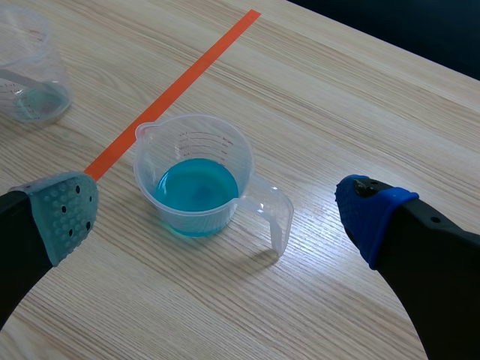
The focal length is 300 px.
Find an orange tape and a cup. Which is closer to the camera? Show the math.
Orange tape: at (99, 166), depth ≈ 31.5 cm
Cup: at (178, 139), depth ≈ 25.9 cm
Compare the depths: 25.9 < 31.5
Closer: cup
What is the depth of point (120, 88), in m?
0.372
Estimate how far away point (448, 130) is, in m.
0.405
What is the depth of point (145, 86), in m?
0.377
